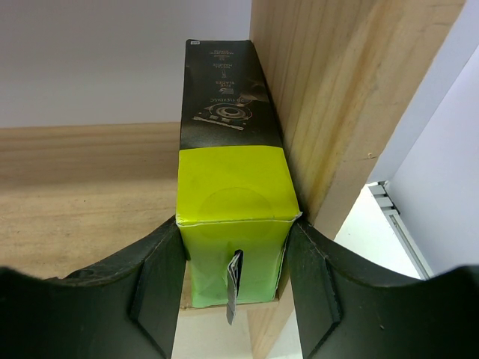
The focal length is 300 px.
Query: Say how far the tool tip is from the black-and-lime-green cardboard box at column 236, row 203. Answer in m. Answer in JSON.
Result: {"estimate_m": 0.024}
